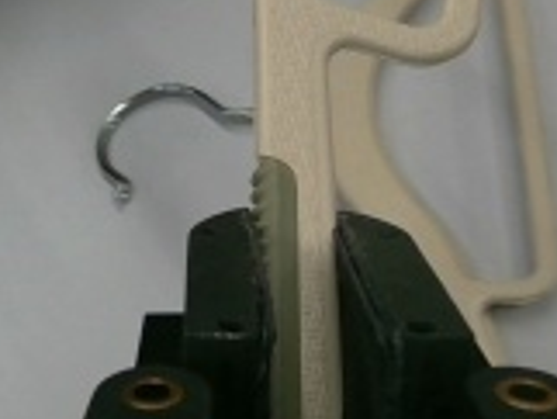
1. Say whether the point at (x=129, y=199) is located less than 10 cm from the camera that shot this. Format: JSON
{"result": false}
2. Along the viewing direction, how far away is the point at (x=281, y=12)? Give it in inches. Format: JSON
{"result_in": 3.9}
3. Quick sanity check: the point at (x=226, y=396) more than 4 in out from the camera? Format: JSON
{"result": false}
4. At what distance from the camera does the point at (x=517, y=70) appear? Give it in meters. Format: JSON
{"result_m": 0.267}
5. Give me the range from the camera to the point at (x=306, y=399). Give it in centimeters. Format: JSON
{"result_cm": 8.2}
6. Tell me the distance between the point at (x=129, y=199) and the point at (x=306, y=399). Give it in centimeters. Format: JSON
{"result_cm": 19.3}
